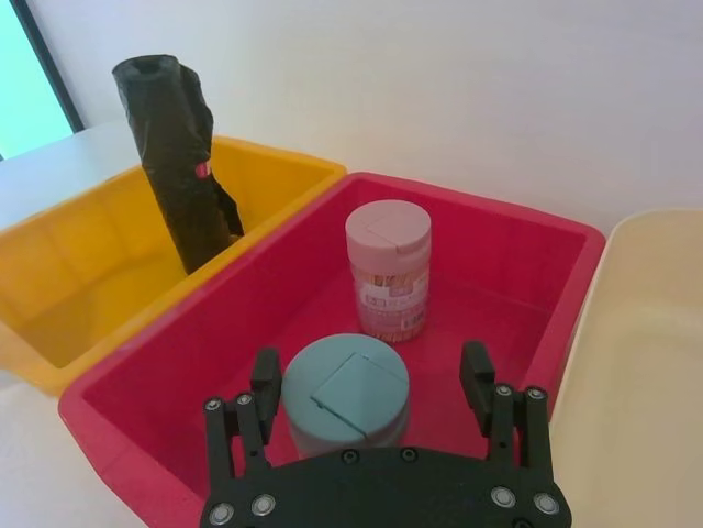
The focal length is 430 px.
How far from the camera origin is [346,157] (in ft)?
1.47

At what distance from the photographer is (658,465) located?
0.699 feet

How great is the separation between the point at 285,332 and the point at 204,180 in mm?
122

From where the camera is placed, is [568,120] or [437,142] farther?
[437,142]

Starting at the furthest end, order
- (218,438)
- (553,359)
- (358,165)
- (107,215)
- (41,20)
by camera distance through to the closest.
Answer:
(41,20) → (358,165) → (107,215) → (553,359) → (218,438)

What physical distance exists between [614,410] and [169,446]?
0.25 m

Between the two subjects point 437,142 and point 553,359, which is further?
point 437,142

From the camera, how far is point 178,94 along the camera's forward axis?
0.871ft

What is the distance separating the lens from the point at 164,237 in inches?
15.38

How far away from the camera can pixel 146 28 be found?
51.9cm

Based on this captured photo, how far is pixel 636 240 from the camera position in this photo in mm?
255

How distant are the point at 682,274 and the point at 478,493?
0.24 m

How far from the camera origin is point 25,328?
31.9cm

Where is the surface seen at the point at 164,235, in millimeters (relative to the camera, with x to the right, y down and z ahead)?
(-172, -26, 391)

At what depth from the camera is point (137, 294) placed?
343mm

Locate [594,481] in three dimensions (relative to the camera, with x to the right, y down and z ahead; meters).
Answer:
(0.119, 0.107, 0.210)

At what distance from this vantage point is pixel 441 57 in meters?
0.33

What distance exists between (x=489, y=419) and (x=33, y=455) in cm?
25.4

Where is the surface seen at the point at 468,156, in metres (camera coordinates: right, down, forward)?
(0.097, -0.091, 0.363)

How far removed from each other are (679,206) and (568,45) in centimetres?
13.0

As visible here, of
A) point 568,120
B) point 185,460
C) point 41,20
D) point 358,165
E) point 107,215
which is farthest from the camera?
point 41,20

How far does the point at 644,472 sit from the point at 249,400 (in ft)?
0.65

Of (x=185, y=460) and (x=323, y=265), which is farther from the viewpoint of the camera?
(x=323, y=265)
